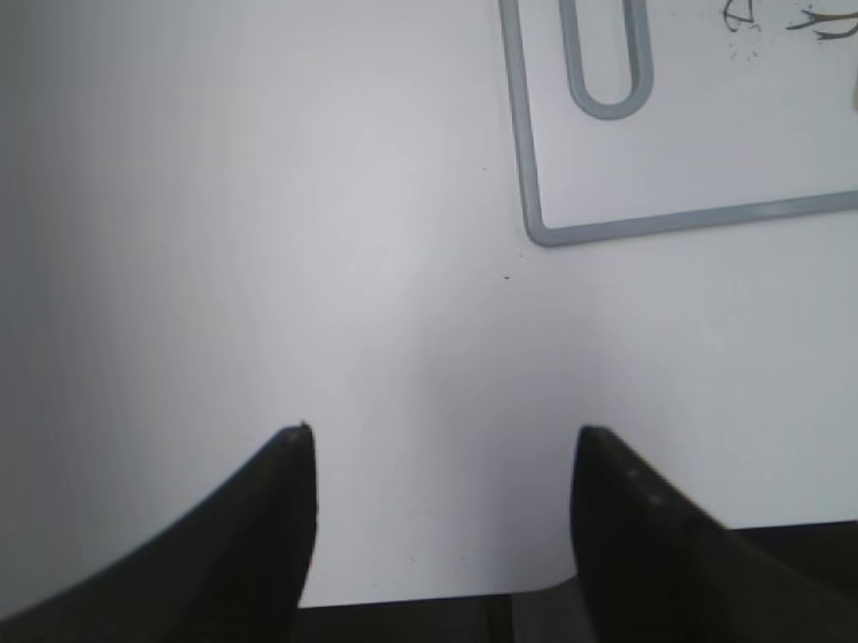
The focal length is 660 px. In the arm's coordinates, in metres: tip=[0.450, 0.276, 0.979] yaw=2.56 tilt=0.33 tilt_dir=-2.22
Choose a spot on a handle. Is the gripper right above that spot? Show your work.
Handle: pixel (638, 40)
Where the gripper would land: (428, 353)
Error right in the image ≈ 0.097 m
Error up in the image ≈ 0.150 m
Image right, in the arm's axes = (cos(yaw), sin(yaw)) = (cos(2.56), sin(2.56)) = (-0.836, 0.549)
Image up, in the arm's axes = (-sin(yaw), cos(yaw)) = (-0.549, -0.836)
Move = error right × image right + error up × image up = 0.097 × (-0.836, 0.549) + 0.150 × (-0.549, -0.836) = (-0.163, -0.072) m
Target = tip + move = (0.450, 0.276) + (-0.163, -0.072) = (0.287, 0.204) m
Length of the move = √((-0.163)² + (-0.072)²) = 0.178 m
Lined up (within 0.02 m)? 0.178 ≥ 0.02, so no
